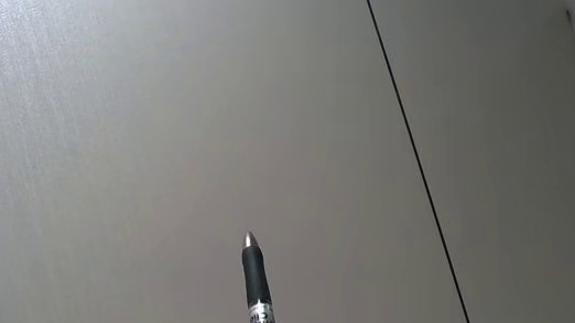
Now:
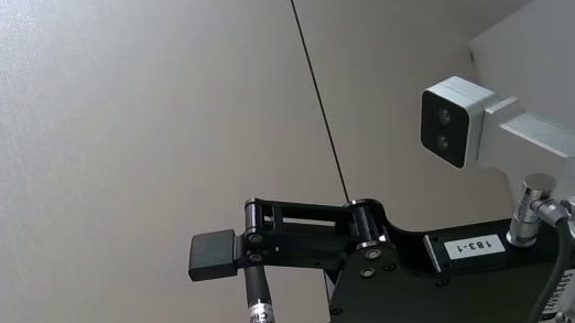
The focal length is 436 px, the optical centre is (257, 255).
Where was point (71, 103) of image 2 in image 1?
[139, 113]
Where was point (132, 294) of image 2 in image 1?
[208, 308]
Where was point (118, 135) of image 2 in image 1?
[187, 142]
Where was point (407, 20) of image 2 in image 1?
out of view
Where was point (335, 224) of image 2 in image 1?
moved
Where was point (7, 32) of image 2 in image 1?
[75, 47]
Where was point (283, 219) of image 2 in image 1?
moved
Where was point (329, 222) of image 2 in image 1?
moved
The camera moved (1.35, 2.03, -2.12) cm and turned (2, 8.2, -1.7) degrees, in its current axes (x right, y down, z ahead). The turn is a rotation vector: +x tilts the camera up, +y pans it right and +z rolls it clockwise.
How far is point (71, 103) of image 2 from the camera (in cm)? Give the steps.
Same point in image 1: (139, 113)
Lens distortion: small
With the camera's turn undone = (139, 113) rotated by (-2, -8.2, 1.7) degrees = (75, 119)
Parallax in y = 119 - 103 = 16 px
Pixels from centre = 119 - 255 = -136 px
Depth = (focal length * move down - pixels from centre * move ahead) / parallax = (436 * 2.03 - (-136) * (-2.12)) / 16 = (885.08 - 288.32) / 16 = 596.76 / 16 = 37.3 cm
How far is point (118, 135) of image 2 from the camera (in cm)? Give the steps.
Same point in image 1: (187, 142)
Lens distortion: small
With the camera's turn undone = (187, 142) rotated by (-2, -8.2, 1.7) degrees = (125, 152)
Parallax in y = 152 - 135 = 17 px
Pixels from centre = 152 - 255 = -103 px
Depth = (focal length * move down - pixels from centre * move ahead) / parallax = (436 * 2.03 - (-103) * (-2.12)) / 17 = (885.08 - 218.36) / 17 = 666.72 / 17 = 39.2 cm
